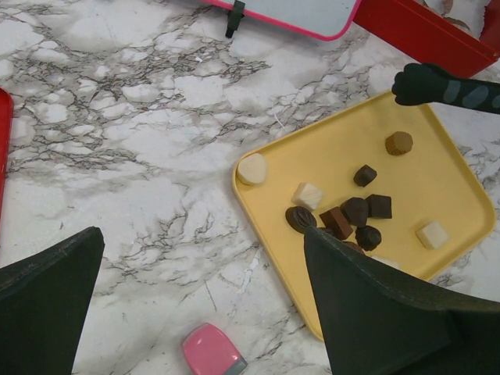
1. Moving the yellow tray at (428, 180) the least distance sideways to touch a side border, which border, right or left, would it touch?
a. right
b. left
a.
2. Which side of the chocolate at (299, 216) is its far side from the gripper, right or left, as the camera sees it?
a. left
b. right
b.
